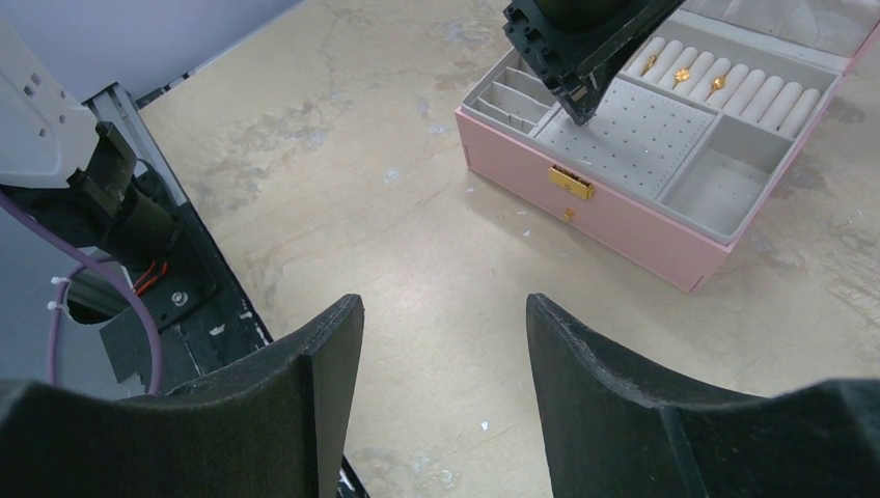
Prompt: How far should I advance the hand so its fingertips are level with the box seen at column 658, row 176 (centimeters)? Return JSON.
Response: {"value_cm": 15.8}

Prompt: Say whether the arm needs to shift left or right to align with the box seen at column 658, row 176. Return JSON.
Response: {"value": "right"}

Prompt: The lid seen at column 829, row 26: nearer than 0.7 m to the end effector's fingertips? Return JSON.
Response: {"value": true}

